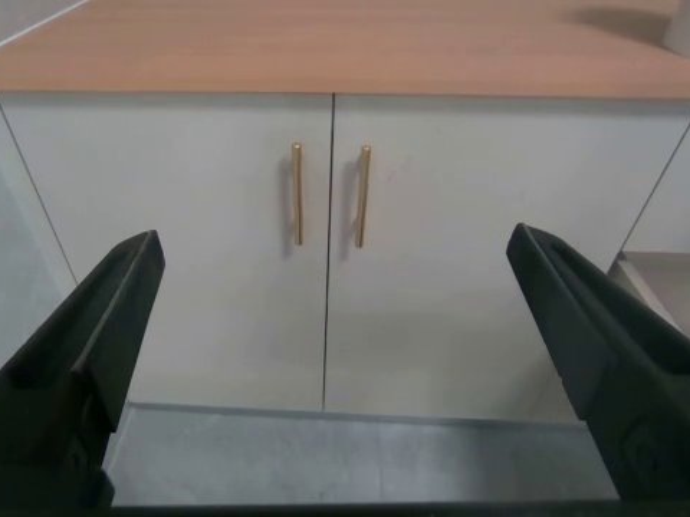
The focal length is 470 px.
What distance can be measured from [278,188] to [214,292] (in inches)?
8.56

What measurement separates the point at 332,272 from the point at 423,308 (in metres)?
0.155

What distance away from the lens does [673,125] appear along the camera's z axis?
52.5cm

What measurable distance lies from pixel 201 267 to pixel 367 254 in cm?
23.9

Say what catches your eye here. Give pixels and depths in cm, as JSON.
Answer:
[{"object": "cabinet doors", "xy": [321, 201], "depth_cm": 58.5}]

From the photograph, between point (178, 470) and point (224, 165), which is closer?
point (224, 165)

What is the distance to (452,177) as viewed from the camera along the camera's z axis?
56.3cm

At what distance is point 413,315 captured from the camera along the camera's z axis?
0.728m

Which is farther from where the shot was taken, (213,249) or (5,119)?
(213,249)

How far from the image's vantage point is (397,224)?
2.002ft

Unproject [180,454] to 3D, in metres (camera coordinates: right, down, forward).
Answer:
(-0.350, 0.416, 0.944)

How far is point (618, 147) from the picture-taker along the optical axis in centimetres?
54.1

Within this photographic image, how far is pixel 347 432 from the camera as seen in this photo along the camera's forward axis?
1.010 m

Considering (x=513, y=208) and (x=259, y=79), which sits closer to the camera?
(x=259, y=79)

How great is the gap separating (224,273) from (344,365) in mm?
285

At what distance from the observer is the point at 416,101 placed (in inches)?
19.59

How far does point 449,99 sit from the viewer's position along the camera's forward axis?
0.497 metres

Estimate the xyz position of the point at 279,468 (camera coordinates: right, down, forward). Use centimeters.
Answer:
(-13.7, 43.4, 94.0)
